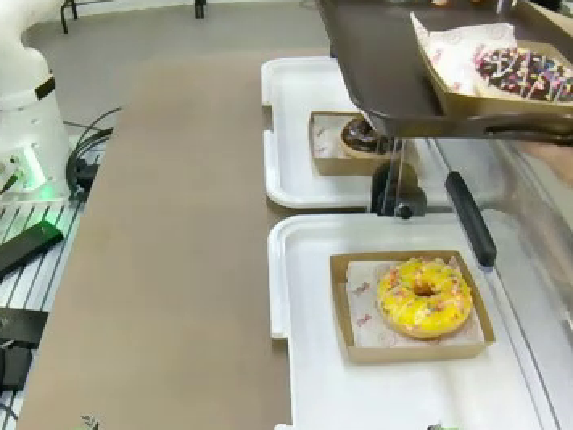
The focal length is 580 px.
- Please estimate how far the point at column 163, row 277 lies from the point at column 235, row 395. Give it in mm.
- Approximately 182 mm.
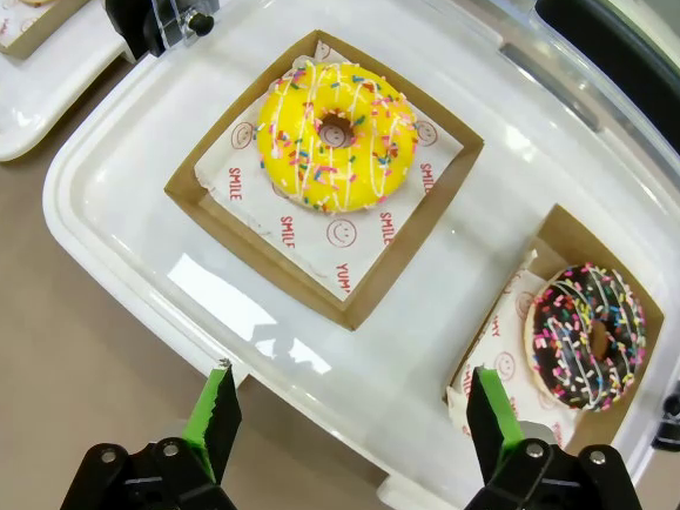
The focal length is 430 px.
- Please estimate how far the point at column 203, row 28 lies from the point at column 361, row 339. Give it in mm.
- Approximately 211 mm.
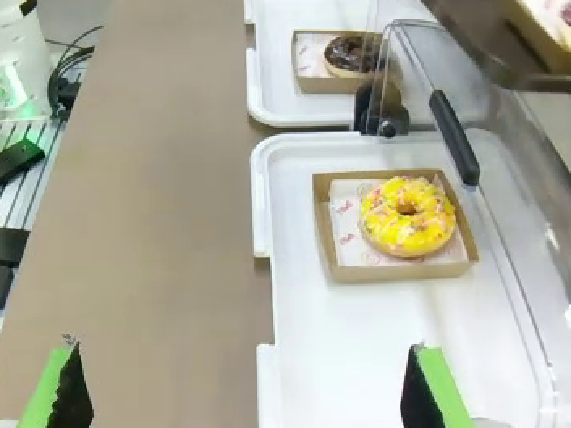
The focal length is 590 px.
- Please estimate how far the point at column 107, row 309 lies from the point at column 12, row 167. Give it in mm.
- Approximately 476 mm.
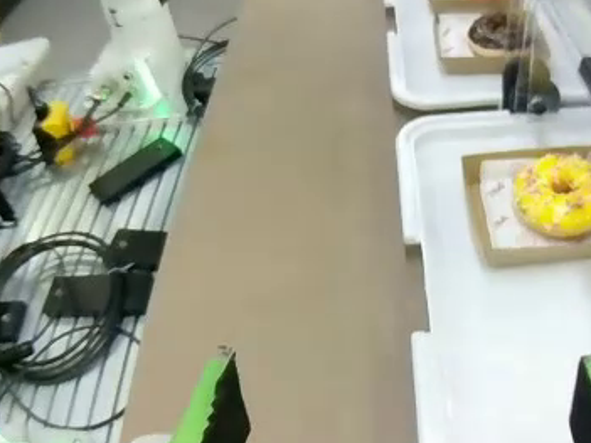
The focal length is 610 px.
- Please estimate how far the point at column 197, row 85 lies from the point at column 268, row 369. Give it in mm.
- Approximately 691 mm.
